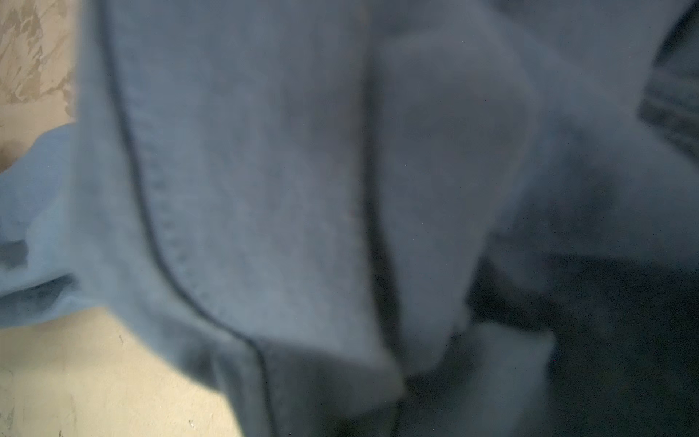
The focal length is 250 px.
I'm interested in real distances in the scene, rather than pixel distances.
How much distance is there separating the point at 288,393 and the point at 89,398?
26.4 cm

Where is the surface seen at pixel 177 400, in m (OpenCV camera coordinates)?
(-0.109, 0.112, 0.159)

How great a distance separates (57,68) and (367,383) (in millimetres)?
353

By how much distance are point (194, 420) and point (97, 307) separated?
0.391ft

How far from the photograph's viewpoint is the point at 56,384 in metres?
0.211

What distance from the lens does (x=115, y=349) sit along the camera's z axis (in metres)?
0.183

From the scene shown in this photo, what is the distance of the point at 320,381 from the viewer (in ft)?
0.155

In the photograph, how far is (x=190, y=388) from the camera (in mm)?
155

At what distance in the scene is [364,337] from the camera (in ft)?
0.154

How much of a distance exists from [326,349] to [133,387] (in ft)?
0.710

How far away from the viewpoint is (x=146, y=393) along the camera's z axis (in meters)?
0.169

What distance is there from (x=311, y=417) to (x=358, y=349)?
0.016 metres

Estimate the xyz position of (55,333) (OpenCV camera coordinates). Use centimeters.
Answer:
(-25.3, 9.6, 21.3)

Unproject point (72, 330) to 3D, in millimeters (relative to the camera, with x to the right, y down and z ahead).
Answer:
(-228, 89, 204)

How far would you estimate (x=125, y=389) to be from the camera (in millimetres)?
178

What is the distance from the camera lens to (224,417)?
14.4 centimetres

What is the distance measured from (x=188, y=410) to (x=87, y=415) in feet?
0.388

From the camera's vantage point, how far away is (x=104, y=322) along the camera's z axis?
0.188 metres
